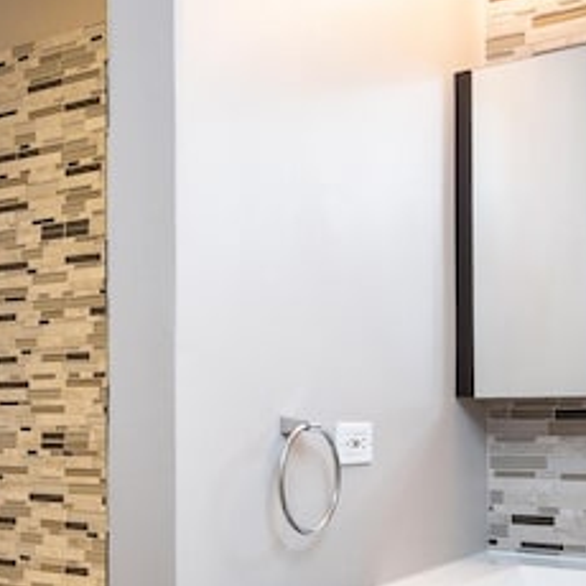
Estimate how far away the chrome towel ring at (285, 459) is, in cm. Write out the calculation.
Endpoints: (312, 421), (304, 538)
Real size: about 20.5 cm
Size in pixels = sqrt((312 - 304)^2 + (538 - 421)^2) = 117 px
Focal length: about 960 px
Depth = focal length * real size / size in pixels = 960 * 20.5 / 117 = 168.2 cm
